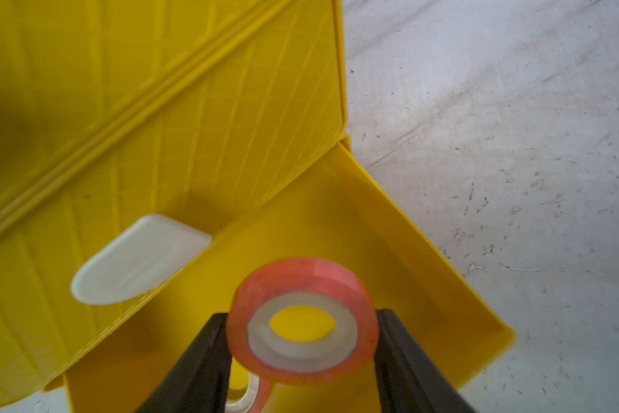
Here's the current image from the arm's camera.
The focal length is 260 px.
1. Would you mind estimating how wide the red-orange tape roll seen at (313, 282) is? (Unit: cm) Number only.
4.4
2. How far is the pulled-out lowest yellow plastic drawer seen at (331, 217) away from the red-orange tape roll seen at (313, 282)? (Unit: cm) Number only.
12.1
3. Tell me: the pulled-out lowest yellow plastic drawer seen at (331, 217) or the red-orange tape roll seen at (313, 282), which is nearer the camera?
red-orange tape roll
